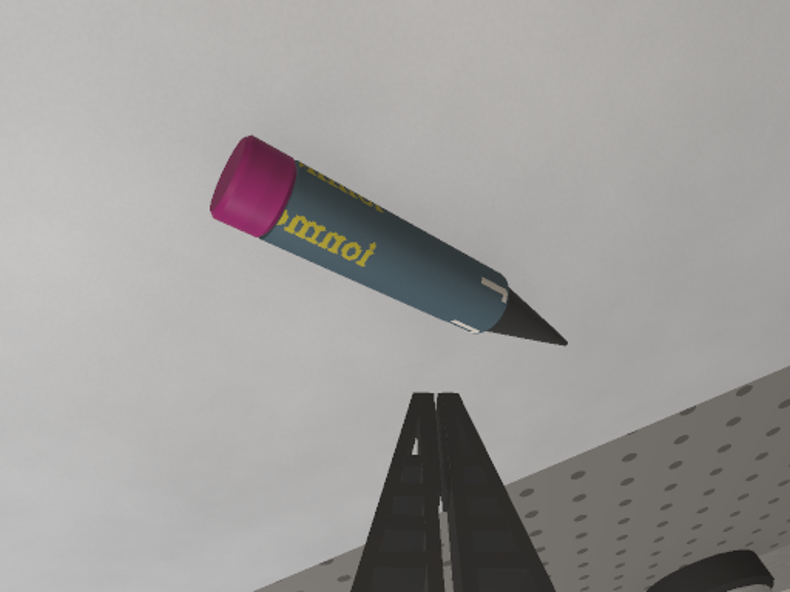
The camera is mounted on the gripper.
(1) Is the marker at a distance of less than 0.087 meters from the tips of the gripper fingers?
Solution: Yes.
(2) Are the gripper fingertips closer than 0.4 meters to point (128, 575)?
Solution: Yes.
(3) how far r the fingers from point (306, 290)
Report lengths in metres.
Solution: 0.046
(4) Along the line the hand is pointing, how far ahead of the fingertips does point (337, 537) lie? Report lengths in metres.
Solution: 0.035
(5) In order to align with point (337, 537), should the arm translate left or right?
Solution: left
